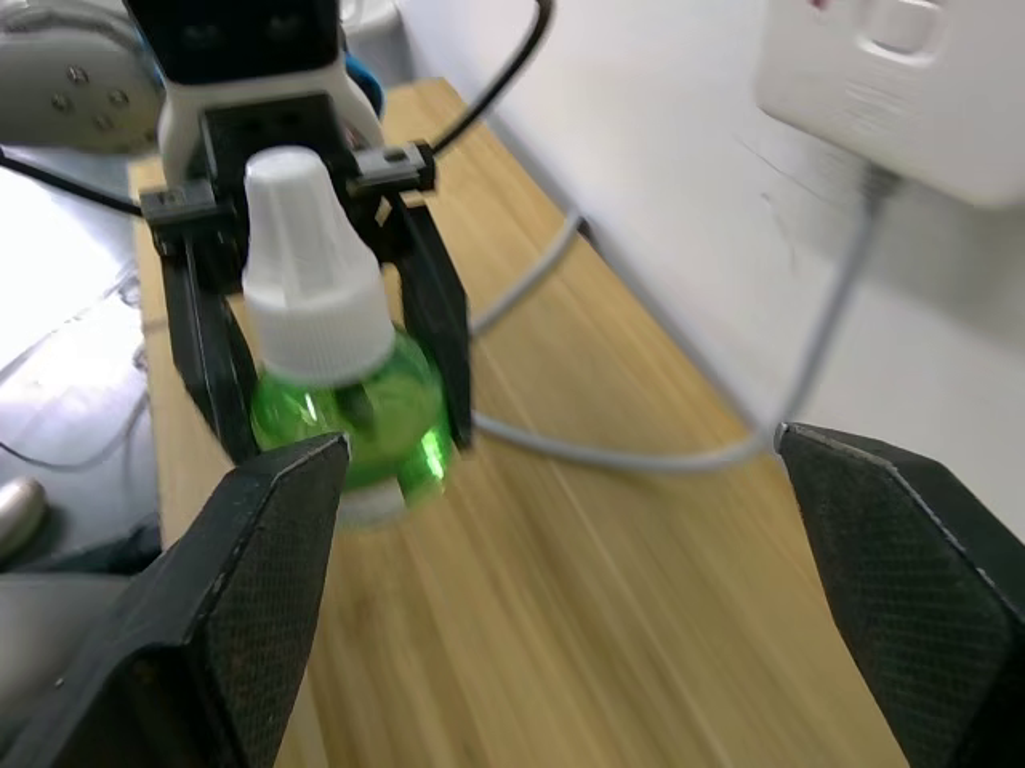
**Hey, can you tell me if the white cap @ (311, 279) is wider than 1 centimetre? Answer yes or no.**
yes

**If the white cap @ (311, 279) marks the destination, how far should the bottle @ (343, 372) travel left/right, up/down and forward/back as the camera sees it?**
left 0.3 centimetres, then up 1.7 centimetres, then back 1.2 centimetres

